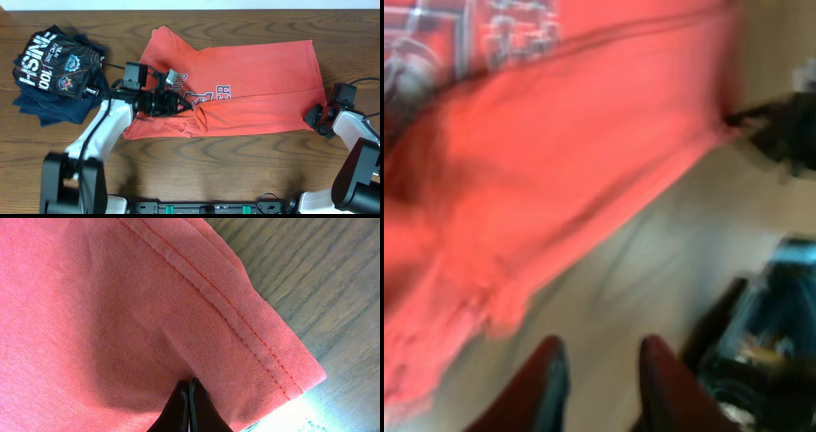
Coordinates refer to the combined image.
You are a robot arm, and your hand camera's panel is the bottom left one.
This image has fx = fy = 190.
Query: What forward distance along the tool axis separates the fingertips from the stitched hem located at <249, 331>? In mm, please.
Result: ~6 mm.
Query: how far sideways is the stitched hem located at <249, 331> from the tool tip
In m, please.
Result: 0.028 m right.
